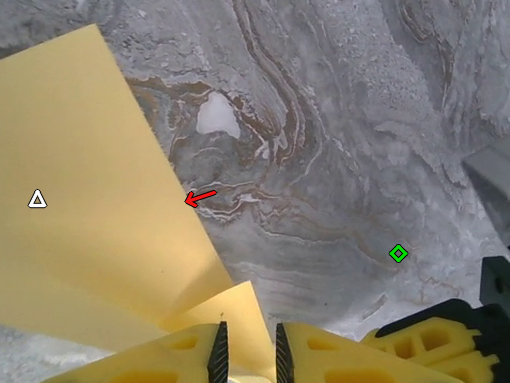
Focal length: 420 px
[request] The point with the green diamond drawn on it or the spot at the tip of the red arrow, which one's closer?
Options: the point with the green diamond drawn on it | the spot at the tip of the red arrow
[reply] the spot at the tip of the red arrow
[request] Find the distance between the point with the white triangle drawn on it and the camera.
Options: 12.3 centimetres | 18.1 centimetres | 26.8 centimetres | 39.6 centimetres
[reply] 12.3 centimetres
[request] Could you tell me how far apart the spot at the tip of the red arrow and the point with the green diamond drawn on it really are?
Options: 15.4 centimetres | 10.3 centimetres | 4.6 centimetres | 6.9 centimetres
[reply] 15.4 centimetres
